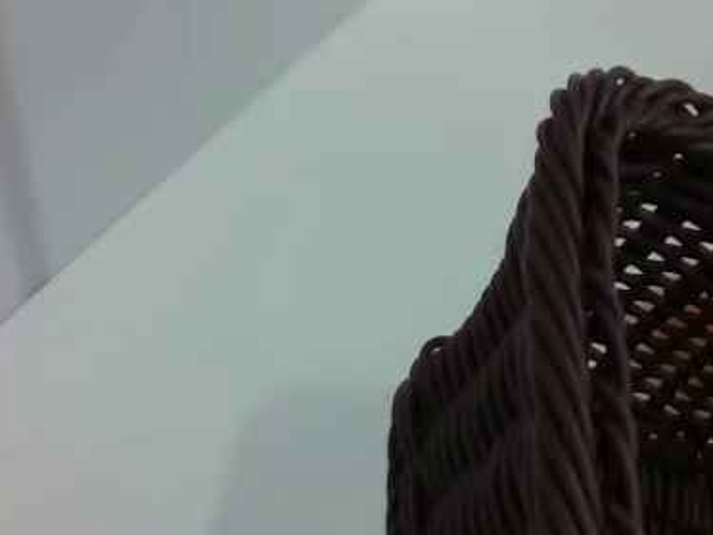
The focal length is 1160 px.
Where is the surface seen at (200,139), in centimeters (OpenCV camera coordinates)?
(-7.2, -5.9, 53.5)

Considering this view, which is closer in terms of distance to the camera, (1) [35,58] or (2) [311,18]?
(1) [35,58]

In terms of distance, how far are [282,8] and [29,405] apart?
21.1cm

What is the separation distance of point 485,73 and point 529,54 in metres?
0.03

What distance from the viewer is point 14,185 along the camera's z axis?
437 mm

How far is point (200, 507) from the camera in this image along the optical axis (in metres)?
0.45

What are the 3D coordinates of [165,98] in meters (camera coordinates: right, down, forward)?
(-0.081, -0.072, 0.491)

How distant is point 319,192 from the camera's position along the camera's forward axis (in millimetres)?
544

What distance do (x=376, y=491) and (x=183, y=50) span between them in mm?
196

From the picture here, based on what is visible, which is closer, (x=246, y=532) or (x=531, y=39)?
(x=246, y=532)

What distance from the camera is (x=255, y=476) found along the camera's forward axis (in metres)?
0.46

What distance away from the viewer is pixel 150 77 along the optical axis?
47.2 cm

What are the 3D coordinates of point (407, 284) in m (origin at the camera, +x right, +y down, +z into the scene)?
(0.022, 0.008, 0.514)

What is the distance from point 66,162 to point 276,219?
4.41 inches

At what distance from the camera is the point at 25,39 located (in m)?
0.40

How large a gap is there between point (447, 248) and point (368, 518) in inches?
5.39

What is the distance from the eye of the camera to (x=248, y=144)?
1.831 feet

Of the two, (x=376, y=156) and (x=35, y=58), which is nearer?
(x=35, y=58)

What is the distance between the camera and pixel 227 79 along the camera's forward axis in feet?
1.73

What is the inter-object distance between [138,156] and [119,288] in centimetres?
5.9

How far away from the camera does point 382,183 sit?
549 millimetres
